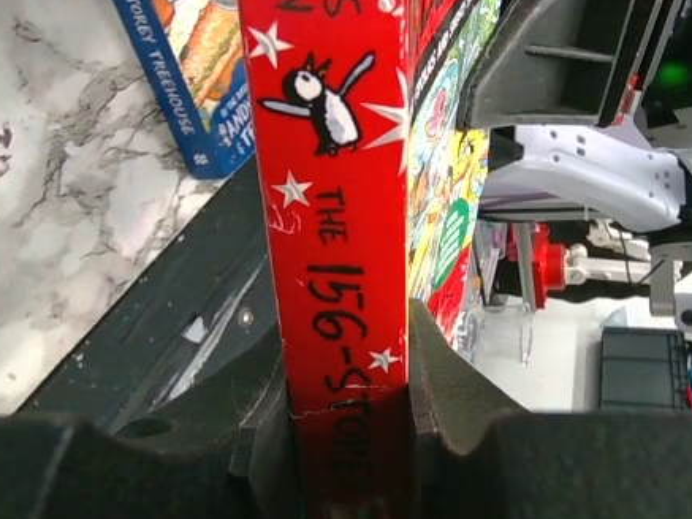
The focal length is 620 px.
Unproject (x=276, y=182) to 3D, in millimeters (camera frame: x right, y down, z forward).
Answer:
(-9, -10, 81)

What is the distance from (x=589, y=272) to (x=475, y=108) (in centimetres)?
143.9

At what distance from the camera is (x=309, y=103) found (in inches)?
2.94

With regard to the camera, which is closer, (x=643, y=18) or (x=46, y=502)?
(x=46, y=502)

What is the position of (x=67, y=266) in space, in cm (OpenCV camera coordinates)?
(-12.3, 0.3, 28.3)

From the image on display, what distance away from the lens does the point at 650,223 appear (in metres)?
0.521

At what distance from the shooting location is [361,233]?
0.083 metres

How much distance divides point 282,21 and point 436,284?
0.428 ft

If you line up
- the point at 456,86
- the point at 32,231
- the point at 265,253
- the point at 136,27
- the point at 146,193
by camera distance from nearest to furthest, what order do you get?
the point at 456,86 → the point at 32,231 → the point at 136,27 → the point at 146,193 → the point at 265,253

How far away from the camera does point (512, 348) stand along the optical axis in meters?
0.962

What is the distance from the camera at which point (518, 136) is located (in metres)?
0.446

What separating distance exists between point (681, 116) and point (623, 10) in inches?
5.58

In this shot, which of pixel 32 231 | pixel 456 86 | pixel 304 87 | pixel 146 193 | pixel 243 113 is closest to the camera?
pixel 304 87

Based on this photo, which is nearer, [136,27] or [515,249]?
[136,27]

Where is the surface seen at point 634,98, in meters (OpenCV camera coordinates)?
(0.110, -0.061, 0.226)

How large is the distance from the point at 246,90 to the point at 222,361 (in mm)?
164

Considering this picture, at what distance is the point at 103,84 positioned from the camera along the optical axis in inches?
11.70

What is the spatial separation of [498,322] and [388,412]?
0.950 metres

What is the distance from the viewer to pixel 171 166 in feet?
1.126

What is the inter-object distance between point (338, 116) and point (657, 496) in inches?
2.20

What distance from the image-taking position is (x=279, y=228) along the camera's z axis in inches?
3.31

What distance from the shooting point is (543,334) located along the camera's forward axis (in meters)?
2.988

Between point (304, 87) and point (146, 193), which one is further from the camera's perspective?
point (146, 193)
